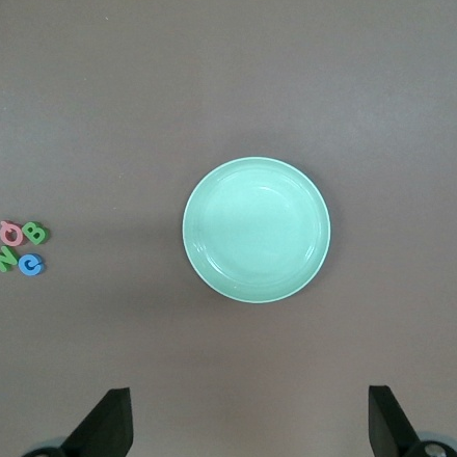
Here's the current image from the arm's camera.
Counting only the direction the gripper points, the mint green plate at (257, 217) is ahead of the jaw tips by 15.8 in.
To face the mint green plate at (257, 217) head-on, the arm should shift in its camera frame up.
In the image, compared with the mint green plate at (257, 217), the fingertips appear lower.
